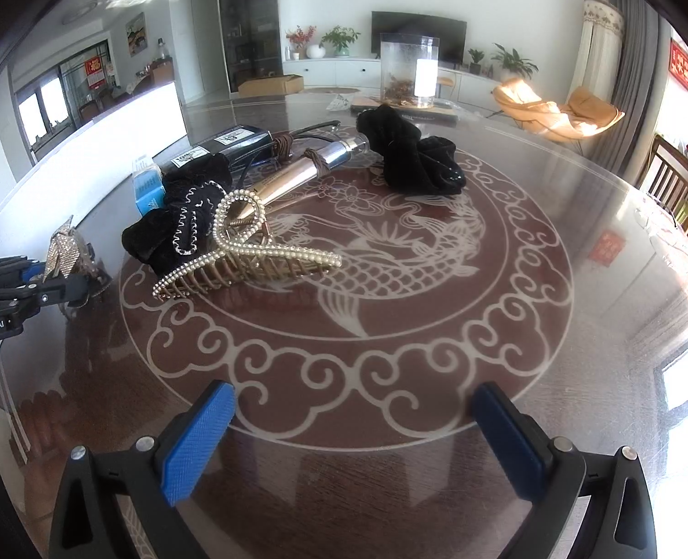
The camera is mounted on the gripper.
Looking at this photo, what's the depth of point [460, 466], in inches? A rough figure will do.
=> about 3 in
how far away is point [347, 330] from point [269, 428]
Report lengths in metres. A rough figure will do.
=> about 0.06 m
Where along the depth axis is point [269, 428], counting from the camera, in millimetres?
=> about 102 mm
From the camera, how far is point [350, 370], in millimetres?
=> about 119 mm
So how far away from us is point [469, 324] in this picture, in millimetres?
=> about 132 mm
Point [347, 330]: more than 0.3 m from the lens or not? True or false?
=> false
